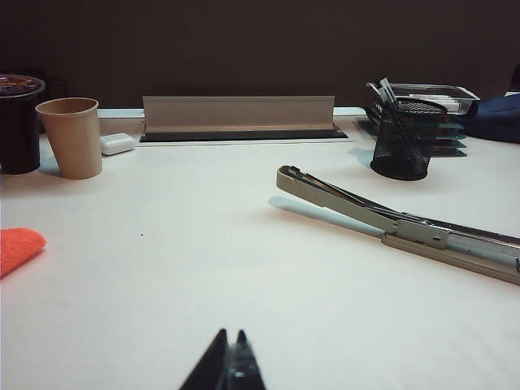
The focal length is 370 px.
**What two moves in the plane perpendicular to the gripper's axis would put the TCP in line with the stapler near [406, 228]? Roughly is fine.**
Right by 15 cm and down by 14 cm

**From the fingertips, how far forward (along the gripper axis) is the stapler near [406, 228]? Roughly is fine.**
26 cm

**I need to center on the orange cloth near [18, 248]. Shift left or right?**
Left

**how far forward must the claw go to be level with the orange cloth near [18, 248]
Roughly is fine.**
21 cm

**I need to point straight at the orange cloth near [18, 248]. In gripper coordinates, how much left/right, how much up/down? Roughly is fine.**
Left by 22 cm and down by 13 cm

